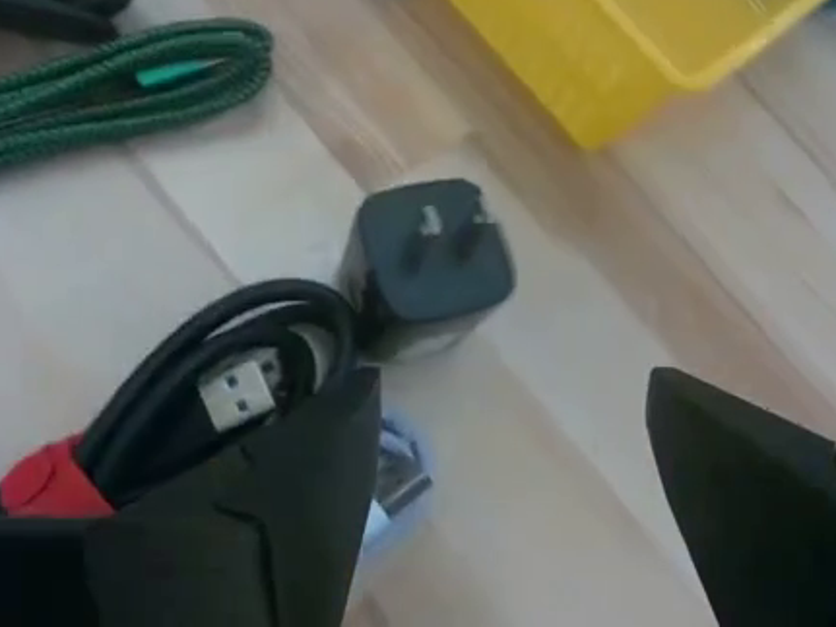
Q: In end-effector terms, how much left/right and up/down until the tool tip points at the red strap? Round it.
A: 9cm left; 2cm down
Q: how far are the fingertips from the black plug? Round it.
A: 4cm
Q: If I'm looking through this camera, how far away is the red strap? Round it.
A: 12cm
